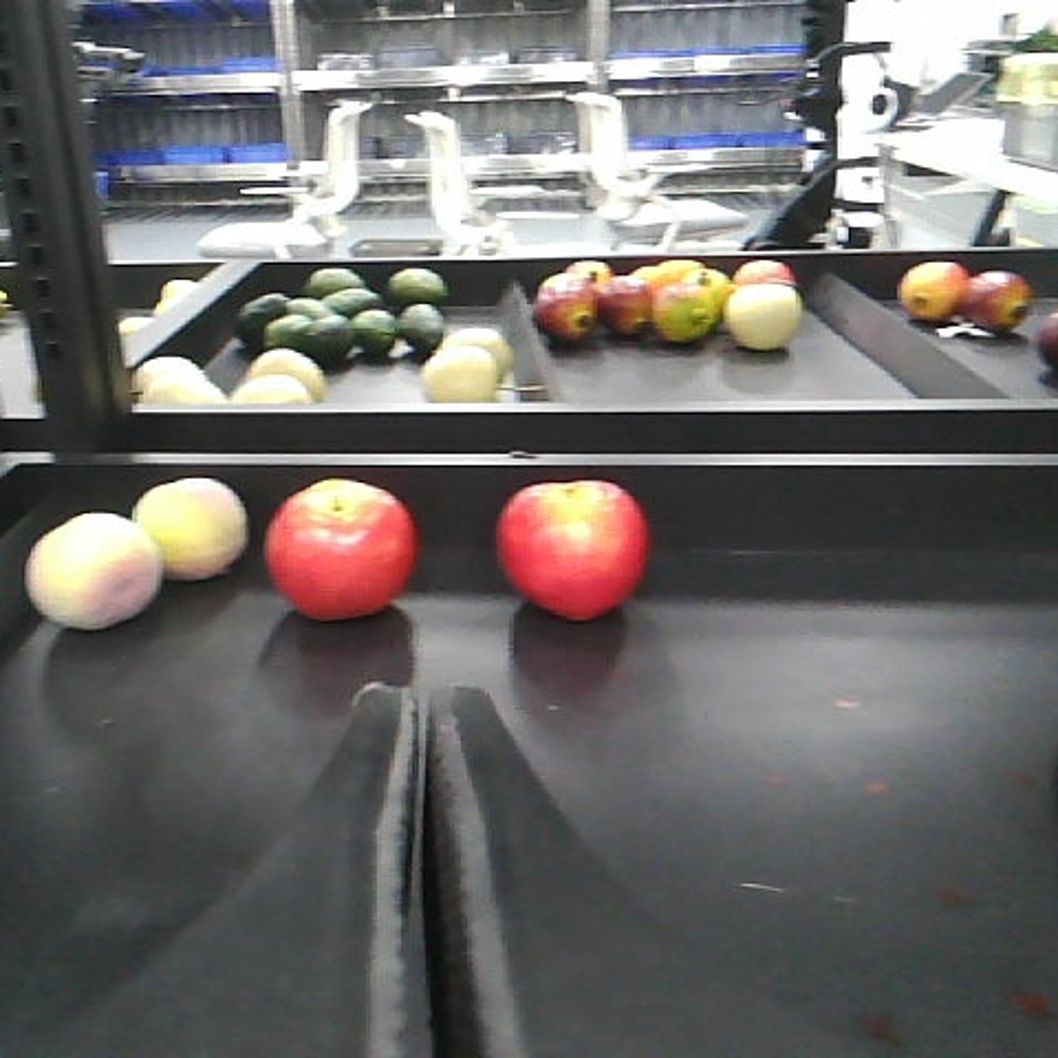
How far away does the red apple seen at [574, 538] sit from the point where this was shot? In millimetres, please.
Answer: Looks like 697 millimetres.
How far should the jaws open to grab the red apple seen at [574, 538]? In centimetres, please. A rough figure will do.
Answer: About 10 centimetres, judging by the image.
